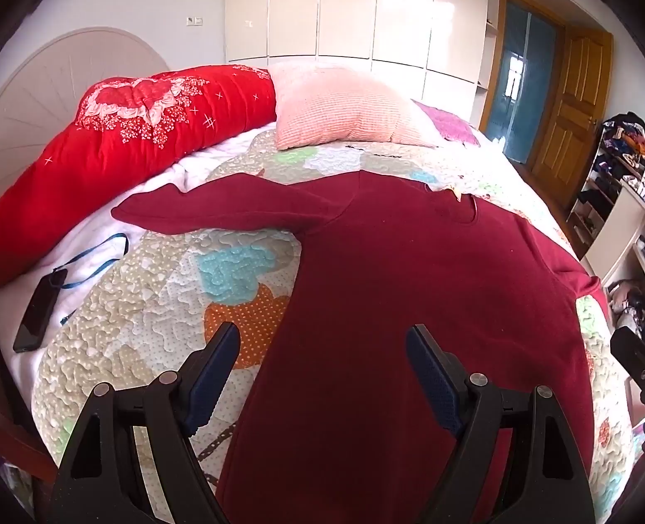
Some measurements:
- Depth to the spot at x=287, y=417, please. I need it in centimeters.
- From where the picture was taken, the spot at x=287, y=417 is about 15.7 centimeters away.
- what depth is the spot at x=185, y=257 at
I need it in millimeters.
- Measured from the camera, the spot at x=185, y=257 is 277 millimeters away.
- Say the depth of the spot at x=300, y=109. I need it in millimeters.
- Seen from the camera, the spot at x=300, y=109 lies at a depth of 461 millimeters.
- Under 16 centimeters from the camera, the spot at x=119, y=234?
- no
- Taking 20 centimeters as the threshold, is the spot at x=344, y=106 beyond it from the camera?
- yes
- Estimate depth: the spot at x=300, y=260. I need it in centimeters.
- The spot at x=300, y=260 has a depth from the camera of 27.0 centimeters.
